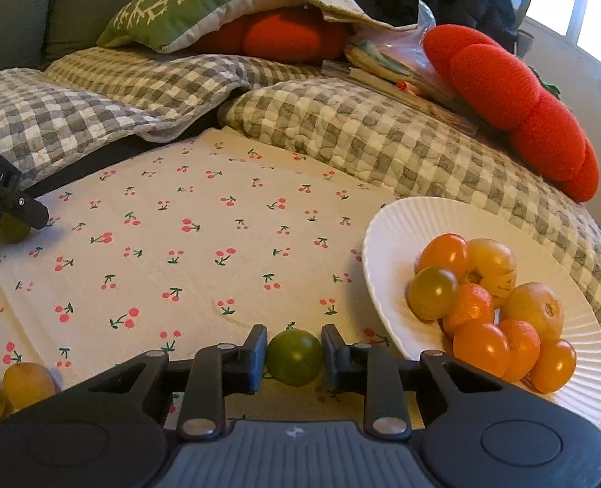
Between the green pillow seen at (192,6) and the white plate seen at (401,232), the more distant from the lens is the green pillow.
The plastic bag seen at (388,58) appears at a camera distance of 48.8 cm.
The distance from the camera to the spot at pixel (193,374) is 7.5 cm.
